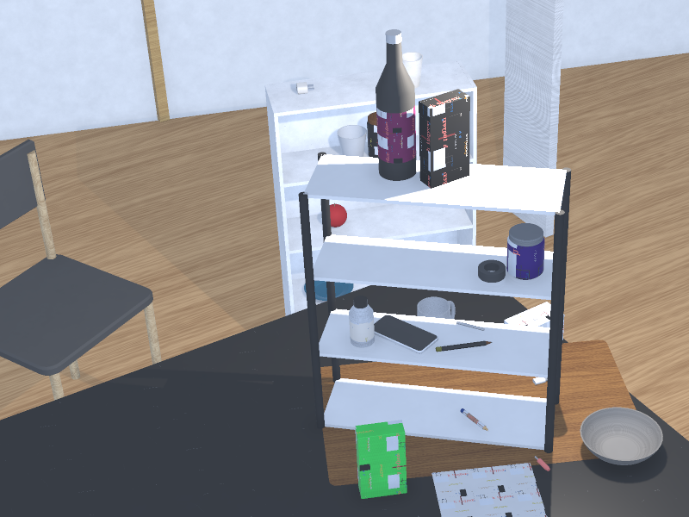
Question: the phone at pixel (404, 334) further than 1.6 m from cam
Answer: Yes

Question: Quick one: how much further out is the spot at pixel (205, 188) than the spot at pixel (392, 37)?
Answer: The spot at pixel (205, 188) sits 2.73 m further back.

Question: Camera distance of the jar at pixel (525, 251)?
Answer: Roughly 2.63 m.

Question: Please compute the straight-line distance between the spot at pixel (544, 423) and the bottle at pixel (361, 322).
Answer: Somewhere around 0.47 m.

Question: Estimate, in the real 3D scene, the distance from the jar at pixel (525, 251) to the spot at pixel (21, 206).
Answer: Around 1.77 m, point to point.

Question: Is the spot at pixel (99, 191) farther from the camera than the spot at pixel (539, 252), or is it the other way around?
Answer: My answer is the spot at pixel (99, 191).

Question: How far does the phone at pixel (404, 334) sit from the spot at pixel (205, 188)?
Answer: Roughly 2.50 m in a straight line.

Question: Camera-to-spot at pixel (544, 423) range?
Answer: Its depth is about 2.90 m.

